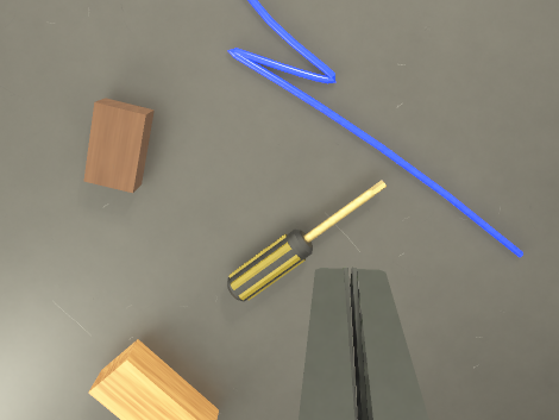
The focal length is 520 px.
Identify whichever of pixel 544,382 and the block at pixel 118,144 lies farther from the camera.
pixel 544,382
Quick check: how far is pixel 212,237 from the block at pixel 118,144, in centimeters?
around 9.5 centimetres
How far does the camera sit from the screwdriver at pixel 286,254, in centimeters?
around 36.9 centimetres
